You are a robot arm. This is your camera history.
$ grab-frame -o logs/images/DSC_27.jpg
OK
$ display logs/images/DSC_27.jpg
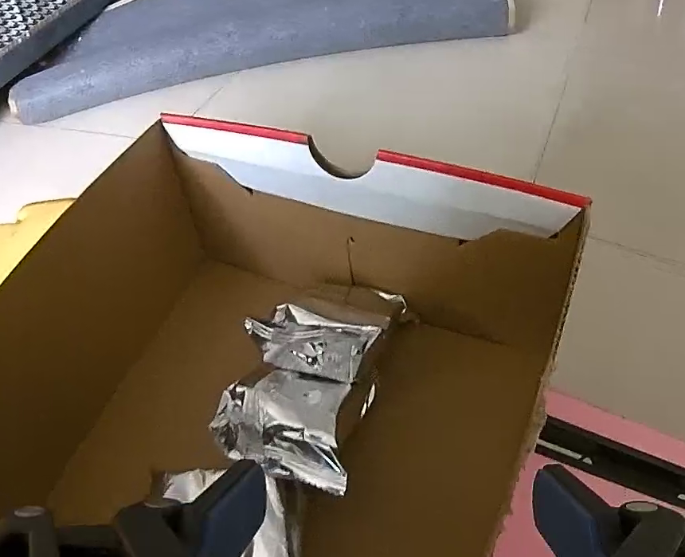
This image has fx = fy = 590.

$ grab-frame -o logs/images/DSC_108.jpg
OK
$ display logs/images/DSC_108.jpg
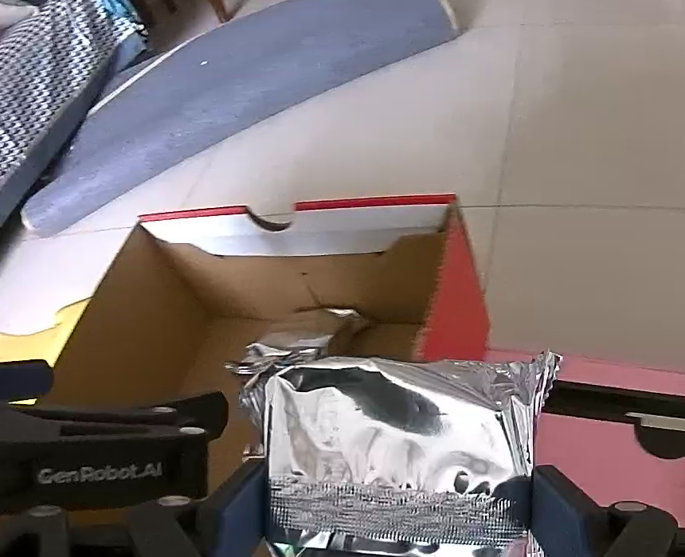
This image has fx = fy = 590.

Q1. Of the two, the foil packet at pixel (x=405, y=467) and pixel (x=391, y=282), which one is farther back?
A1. My answer is pixel (x=391, y=282).

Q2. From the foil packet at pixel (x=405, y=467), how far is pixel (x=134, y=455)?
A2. Approximately 7.2 centimeters.

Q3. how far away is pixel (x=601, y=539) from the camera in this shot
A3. I'd estimate 8.4 centimeters.

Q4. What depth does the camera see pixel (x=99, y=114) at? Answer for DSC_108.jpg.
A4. It's 143.3 centimeters away.

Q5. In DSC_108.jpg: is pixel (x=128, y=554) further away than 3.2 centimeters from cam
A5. yes

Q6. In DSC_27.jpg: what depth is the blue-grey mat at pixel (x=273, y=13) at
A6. Its depth is about 105.2 centimeters.

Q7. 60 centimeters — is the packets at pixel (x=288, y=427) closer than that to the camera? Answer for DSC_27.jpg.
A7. yes

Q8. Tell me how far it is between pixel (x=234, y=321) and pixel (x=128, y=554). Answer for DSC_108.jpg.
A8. I'd say 40.1 centimeters.

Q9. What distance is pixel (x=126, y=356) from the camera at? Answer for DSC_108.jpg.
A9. 40.1 centimeters, roughly.

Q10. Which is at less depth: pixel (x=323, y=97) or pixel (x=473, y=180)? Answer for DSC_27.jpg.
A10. That's pixel (x=473, y=180).

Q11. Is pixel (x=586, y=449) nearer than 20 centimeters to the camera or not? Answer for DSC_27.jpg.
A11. no

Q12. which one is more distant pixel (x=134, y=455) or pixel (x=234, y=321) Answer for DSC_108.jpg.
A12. That's pixel (x=234, y=321).

